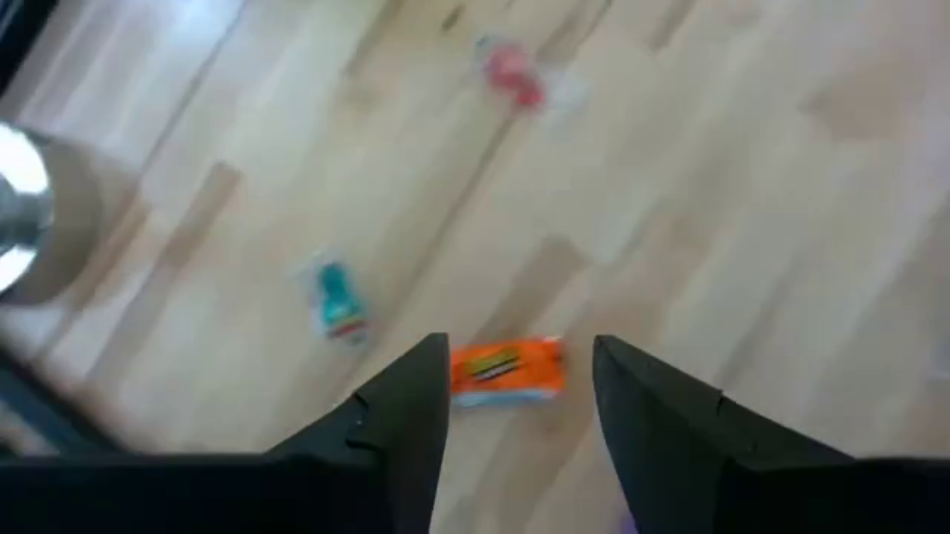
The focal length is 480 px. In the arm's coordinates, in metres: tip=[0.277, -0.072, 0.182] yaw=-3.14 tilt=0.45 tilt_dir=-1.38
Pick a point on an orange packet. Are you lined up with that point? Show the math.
Orange packet: at (506, 368)
Spot straight below the gripper: (525, 329)
Gap right in the image: about -0.012 m
Gap up in the image: about -0.022 m
Image right, in the arm's axes = (cos(yaw), sin(yaw)) = (cos(-3.14), sin(-3.14)) = (-1.000, -0.002)
Image up, in the arm's axes = (-sin(yaw), cos(yaw)) = (0.002, -1.000)
Move = gap right * image right + gap up * image up = -0.012 * (-1.000, -0.002) + (-0.022) * (0.002, -1.000) = (0.012, 0.022) m
Goal = tip + move = (0.277, -0.072) + (0.012, 0.022) = (0.289, -0.050) m
Length of the move = sqrt(0.012^2 + 0.022^2) = 0.025 m
Lined up (within 0.02 m)? 0.025 >= 0.02, so no
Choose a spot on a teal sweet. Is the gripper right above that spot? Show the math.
Teal sweet: at (340, 301)
Spot straight below the gripper: (525, 329)
Gap right in the image: about -0.119 m
Gap up in the image: about 0.018 m
Image right, in the arm's axes = (cos(yaw), sin(yaw)) = (cos(-3.14), sin(-3.14)) = (-1.000, -0.002)
Image up, in the arm's axes = (-sin(yaw), cos(yaw)) = (0.002, -1.000)
Move = gap right * image right + gap up * image up = -0.119 * (-1.000, -0.002) + 0.018 * (0.002, -1.000) = (0.119, -0.018) m
Goal = tip + move = (0.277, -0.072) + (0.119, -0.018) = (0.396, -0.090) m
Length of the move = sqrt(0.119^2 + (-0.018)^2) = 0.120 m
Lined up (within 0.02 m)? 0.120 >= 0.02, so no
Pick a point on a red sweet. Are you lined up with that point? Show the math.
Red sweet: at (511, 74)
Spot straight below the gripper: (525, 329)
Gap right in the image: about -0.008 m
Gap up in the image: about 0.162 m
Image right, in the arm's axes = (cos(yaw), sin(yaw)) = (cos(-3.14), sin(-3.14)) = (-1.000, -0.002)
Image up, in the arm's axes = (-sin(yaw), cos(yaw)) = (0.002, -1.000)
Move = gap right * image right + gap up * image up = -0.008 * (-1.000, -0.002) + 0.162 * (0.002, -1.000) = (0.008, -0.162) m
Goal = tip + move = (0.277, -0.072) + (0.008, -0.162) = (0.285, -0.234) m
Length of the move = sqrt(0.008^2 + (-0.162)^2) = 0.162 m
Lined up (within 0.02 m)? 0.162 >= 0.02, so no
